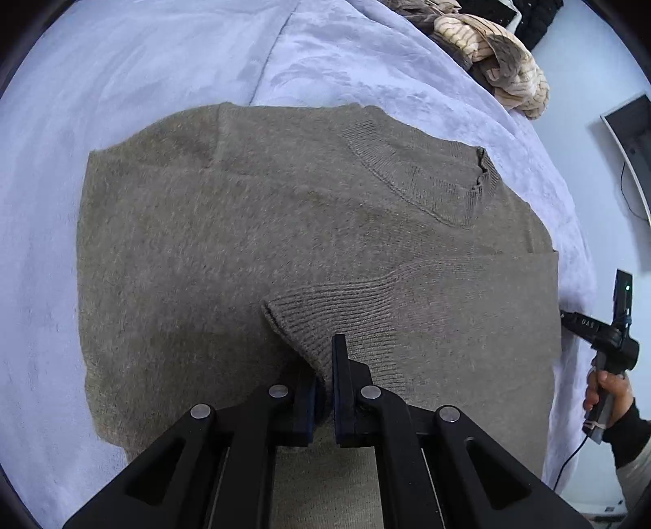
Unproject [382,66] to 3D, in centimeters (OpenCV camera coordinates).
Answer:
(6.5, -24.2, 21.3)

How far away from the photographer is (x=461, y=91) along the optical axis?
255mm

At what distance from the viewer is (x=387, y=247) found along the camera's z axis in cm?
14.5

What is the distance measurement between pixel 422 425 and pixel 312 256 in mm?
93

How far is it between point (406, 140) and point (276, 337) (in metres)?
0.175

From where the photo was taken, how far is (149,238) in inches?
3.99

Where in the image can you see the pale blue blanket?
(121, 73)

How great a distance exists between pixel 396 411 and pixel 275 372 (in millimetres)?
63

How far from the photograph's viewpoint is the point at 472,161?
0.199 meters

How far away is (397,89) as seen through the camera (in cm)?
18.8

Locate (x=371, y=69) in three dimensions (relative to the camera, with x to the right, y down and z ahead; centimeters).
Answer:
(4.8, -21.7, 19.8)

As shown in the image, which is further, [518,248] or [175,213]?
[518,248]

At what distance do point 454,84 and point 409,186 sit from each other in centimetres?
26.8

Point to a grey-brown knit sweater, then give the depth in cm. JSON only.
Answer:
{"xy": [252, 227], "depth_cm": 12.1}

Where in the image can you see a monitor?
(630, 134)

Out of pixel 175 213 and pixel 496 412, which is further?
pixel 496 412

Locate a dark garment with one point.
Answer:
(525, 16)

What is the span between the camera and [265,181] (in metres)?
0.128

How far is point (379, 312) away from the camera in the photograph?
0.135 metres

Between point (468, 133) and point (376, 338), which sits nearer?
point (376, 338)

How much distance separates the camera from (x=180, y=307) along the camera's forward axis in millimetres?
102
